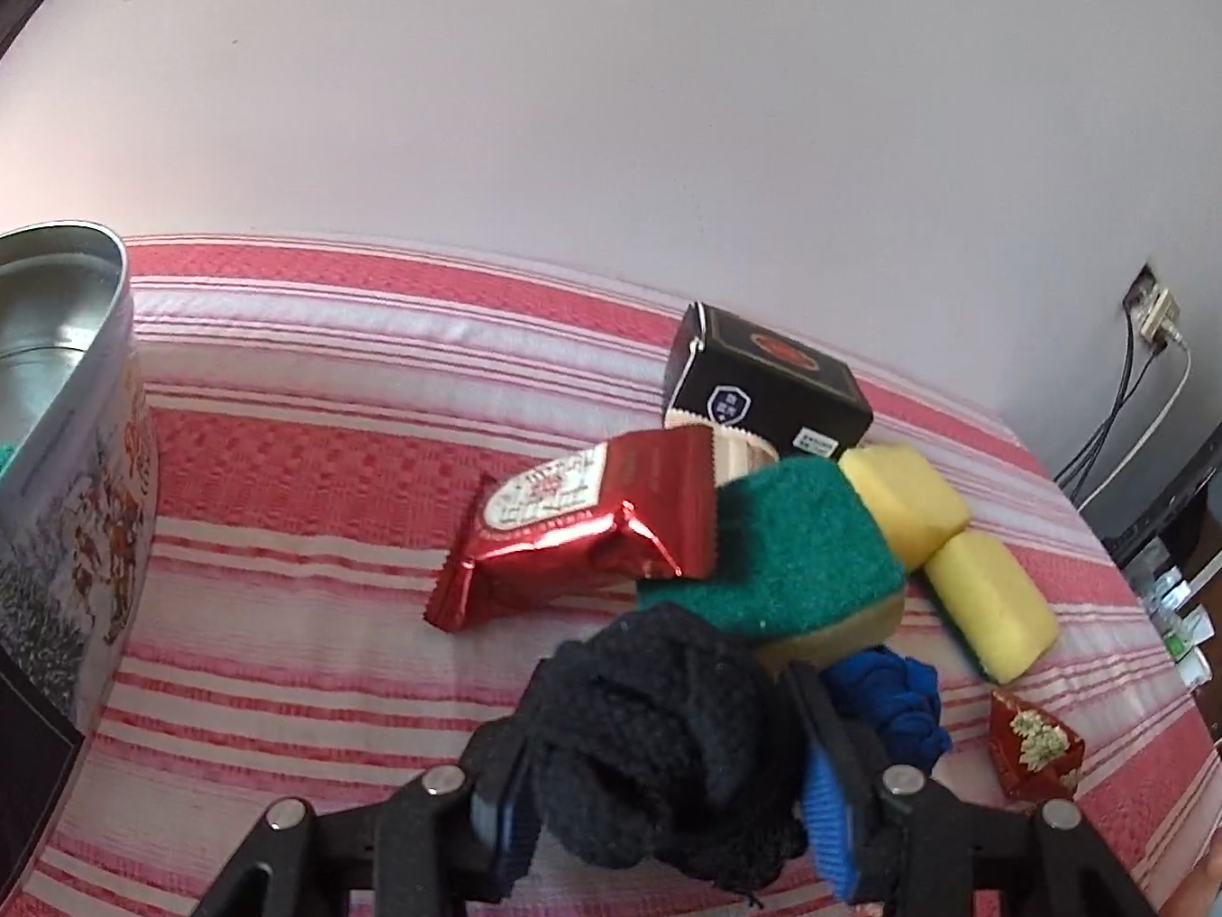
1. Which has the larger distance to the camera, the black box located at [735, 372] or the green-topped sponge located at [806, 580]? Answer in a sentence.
That would be the black box.
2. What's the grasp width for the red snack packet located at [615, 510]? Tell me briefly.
Looks like 3.8 centimetres.
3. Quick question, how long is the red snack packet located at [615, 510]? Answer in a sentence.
I'd say 7.1 centimetres.
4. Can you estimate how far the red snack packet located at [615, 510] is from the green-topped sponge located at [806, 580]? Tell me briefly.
Somewhere around 4.7 centimetres.
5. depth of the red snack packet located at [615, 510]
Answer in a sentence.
I'd estimate 13.0 centimetres.
